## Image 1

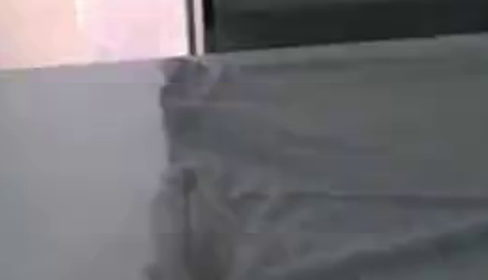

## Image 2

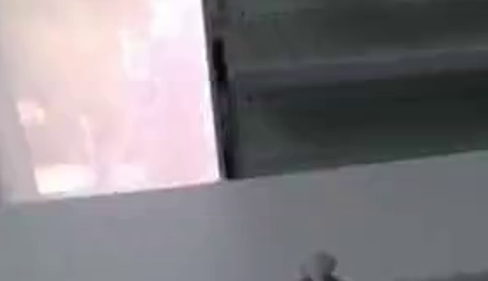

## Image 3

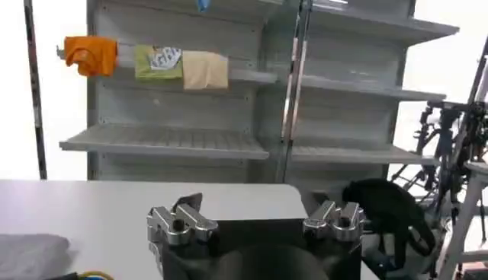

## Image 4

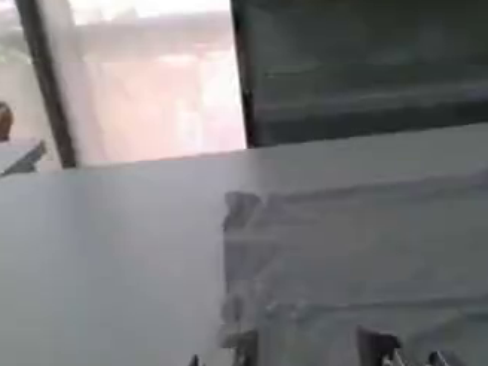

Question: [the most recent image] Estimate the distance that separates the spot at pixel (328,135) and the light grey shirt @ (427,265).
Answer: 126.2 cm.

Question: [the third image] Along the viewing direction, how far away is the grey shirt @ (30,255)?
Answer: 33.7 cm.

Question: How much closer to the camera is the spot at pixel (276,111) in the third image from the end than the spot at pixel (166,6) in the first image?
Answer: 24.7 cm.

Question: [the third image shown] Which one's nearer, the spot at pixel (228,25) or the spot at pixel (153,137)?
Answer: The spot at pixel (153,137).

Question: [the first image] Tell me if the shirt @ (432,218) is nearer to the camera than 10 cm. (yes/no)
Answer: No.

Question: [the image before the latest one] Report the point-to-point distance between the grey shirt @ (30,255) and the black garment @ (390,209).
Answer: 135.9 cm.

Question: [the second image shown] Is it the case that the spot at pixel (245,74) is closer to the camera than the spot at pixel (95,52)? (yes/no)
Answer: Yes.

